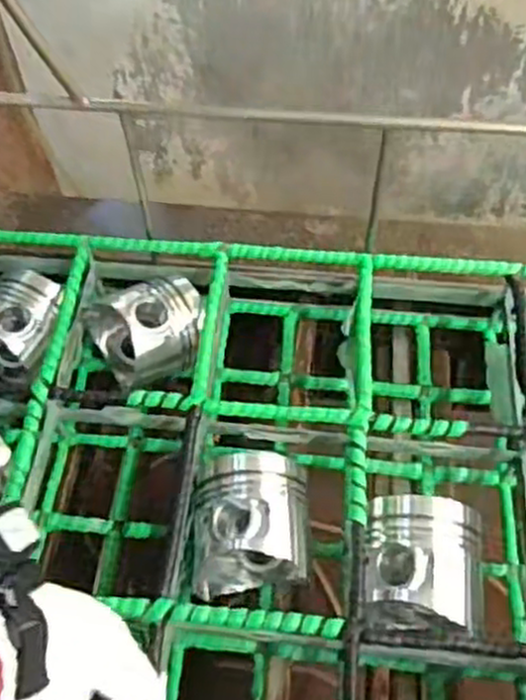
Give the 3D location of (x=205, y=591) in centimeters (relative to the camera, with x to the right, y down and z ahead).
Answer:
(-4.3, 17.8, 57.9)

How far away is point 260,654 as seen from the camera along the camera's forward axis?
601 mm

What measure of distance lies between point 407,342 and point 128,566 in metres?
0.335

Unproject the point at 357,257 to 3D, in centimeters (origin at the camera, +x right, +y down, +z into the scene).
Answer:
(8.2, -8.2, 65.9)

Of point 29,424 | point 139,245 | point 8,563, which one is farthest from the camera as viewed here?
point 139,245

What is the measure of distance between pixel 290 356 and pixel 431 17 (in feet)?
2.108

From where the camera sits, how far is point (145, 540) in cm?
64.5

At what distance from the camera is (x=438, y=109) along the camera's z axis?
120.7cm

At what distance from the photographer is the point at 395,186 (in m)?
1.351

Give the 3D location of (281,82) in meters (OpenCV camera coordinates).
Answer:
(0.031, -0.441, 1.202)

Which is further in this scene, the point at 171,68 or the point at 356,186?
the point at 356,186

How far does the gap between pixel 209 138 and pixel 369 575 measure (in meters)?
0.944

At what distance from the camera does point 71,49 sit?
1.185 metres

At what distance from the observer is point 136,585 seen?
2.084ft

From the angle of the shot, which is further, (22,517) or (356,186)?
(356,186)

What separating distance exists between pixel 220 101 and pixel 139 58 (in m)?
0.153

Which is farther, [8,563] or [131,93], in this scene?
[131,93]

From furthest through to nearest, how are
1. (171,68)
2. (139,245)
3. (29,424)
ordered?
(171,68) → (139,245) → (29,424)

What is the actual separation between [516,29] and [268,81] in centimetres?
38.4

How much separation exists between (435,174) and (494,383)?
0.770m

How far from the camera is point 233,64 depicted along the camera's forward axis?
1174 mm

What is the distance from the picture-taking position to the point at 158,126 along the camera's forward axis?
50.73 inches

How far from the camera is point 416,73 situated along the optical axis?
3.796 ft
